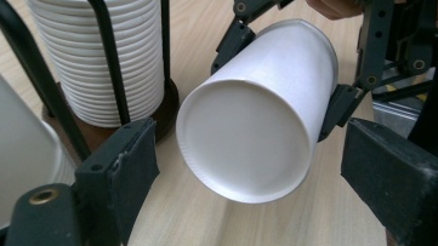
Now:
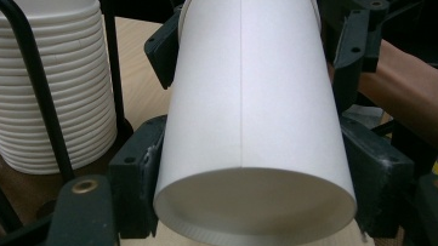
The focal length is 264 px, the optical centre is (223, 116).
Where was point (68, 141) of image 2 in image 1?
[129, 102]
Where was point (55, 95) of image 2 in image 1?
[122, 64]
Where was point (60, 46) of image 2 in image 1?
[126, 23]
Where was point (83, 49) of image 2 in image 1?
[144, 23]
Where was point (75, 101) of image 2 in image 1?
[136, 69]
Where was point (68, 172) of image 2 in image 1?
hidden
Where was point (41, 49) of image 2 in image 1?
[114, 26]
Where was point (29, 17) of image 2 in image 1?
out of view
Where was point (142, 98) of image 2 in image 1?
[183, 56]
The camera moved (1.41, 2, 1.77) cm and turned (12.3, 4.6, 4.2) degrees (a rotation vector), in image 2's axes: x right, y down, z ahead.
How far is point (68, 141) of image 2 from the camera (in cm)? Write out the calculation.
Match in image 1: (129, 102)
Lens distortion: small
Without the rotation = (129, 102) rotated by (-12.3, -4.6, -4.2) degrees = (104, 168)
Parallax in x = 104 - 68 = 36 px
Pixels from centre = 104 - 223 = -119 px
Depth = (focal length × move right - pixels from centre × move ahead) / parallax = (264 × 1.41 - (-119) × 1.77) / 36 = (372.24 - (-210.63)) / 36 = 582.87 / 36 = 16.2 cm
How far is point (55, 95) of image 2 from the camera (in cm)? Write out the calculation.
Match in image 1: (122, 64)
Lens distortion: small
Without the rotation = (122, 64) rotated by (-12.3, -4.6, -4.2) degrees = (97, 129)
Parallax in x = 97 - 55 = 42 px
Pixels from centre = 97 - 223 = -126 px
Depth = (focal length × move right - pixels from centre × move ahead) / parallax = (264 × 1.41 - (-126) × 1.77) / 42 = (372.24 - (-223.02)) / 42 = 595.26 / 42 = 14.2 cm
